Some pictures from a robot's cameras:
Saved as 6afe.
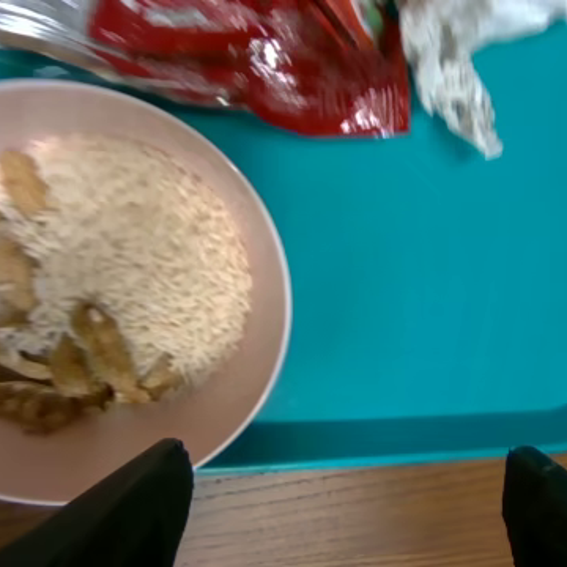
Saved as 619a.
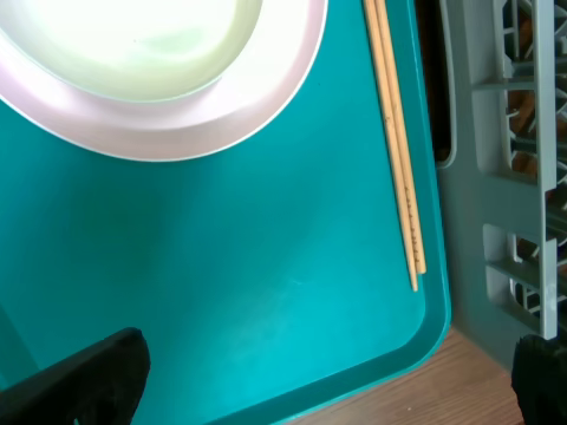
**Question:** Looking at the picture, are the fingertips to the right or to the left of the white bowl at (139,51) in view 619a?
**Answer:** right

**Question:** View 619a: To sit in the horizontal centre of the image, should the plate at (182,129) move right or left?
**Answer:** right

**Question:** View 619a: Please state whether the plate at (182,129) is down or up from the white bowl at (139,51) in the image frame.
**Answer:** down

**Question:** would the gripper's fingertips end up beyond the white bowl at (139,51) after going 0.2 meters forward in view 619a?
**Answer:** yes

